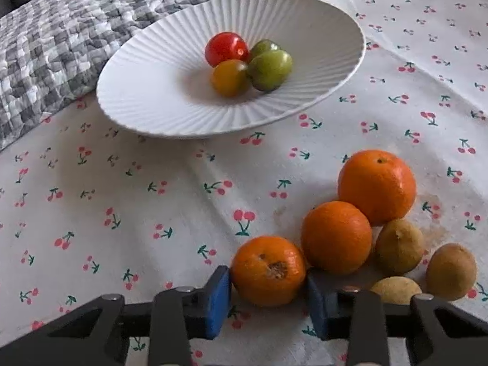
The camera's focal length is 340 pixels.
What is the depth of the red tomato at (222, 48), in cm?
27.5
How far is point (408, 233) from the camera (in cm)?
15.1
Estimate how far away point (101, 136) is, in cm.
25.5
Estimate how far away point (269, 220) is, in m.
0.19
